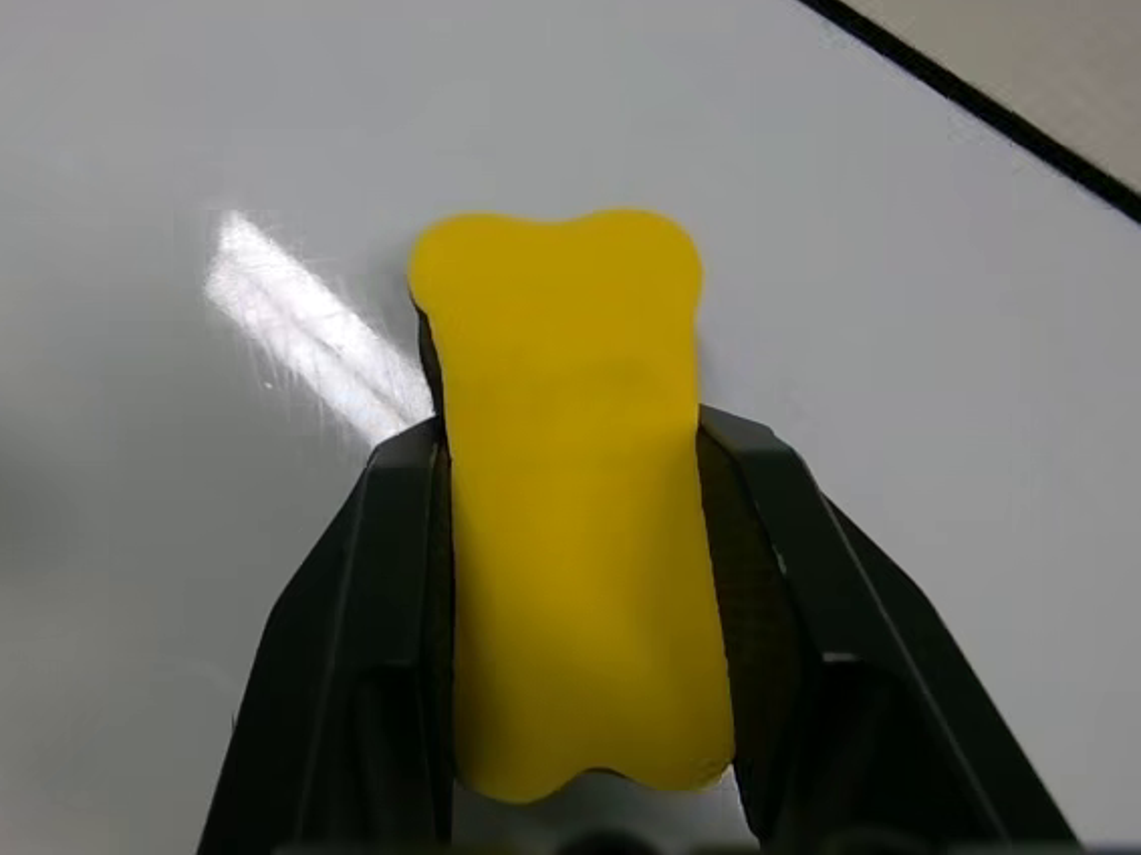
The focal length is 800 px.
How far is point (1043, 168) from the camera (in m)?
0.14
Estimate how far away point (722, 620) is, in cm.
8.2
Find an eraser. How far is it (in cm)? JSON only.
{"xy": [567, 553], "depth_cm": 8.4}
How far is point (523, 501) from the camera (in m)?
0.09
